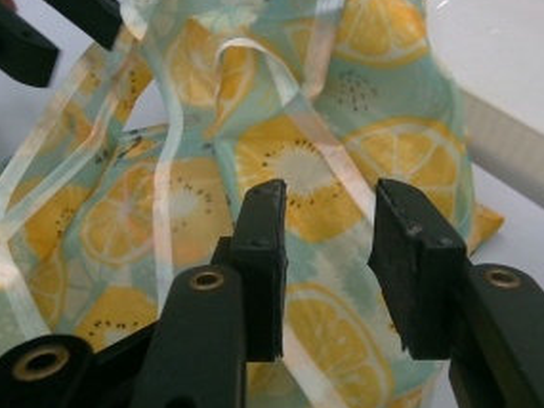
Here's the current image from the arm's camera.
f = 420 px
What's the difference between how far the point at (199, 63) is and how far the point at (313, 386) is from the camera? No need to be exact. Around 7cm deeper.
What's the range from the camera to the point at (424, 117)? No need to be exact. About 15cm from the camera.
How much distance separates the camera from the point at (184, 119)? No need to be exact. I'd estimate 18cm.
